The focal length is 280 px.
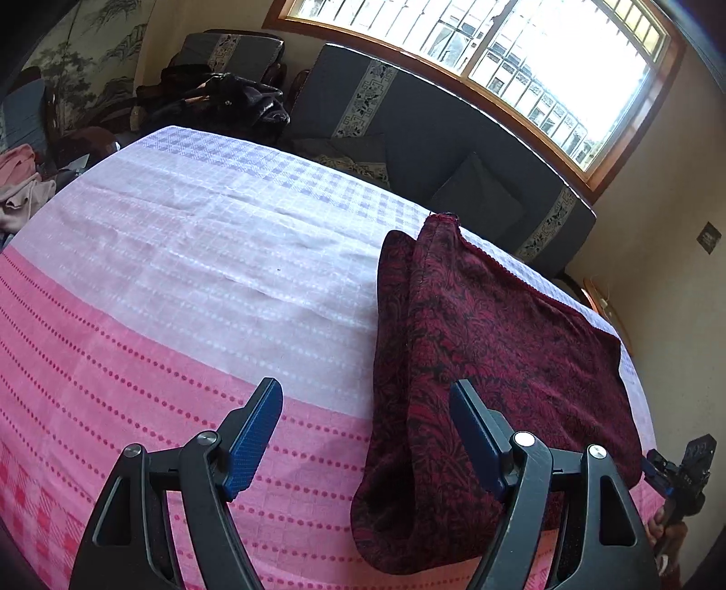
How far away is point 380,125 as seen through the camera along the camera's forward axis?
3.123 feet

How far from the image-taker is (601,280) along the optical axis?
4.556ft

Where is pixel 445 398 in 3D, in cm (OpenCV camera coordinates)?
(4.3, 4.8, 13.7)

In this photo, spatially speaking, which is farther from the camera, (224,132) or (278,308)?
(224,132)

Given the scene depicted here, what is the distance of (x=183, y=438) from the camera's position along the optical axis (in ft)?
0.39

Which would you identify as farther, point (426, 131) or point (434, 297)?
point (426, 131)

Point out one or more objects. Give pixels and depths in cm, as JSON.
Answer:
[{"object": "garment", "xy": [490, 345], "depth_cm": 18.9}]

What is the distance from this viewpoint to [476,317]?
0.20 metres

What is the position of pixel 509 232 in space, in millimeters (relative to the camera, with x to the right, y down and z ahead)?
(682, -346, 1145)

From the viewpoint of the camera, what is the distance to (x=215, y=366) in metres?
0.15

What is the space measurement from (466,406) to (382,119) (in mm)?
1155

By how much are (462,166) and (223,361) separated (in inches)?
43.76

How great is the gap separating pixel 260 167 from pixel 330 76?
900mm

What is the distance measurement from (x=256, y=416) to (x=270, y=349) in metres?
0.10

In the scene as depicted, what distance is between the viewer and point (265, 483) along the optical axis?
0.12m

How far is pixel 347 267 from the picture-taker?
0.26 meters

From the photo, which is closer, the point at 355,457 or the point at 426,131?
the point at 355,457

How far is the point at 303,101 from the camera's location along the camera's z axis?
89.3cm
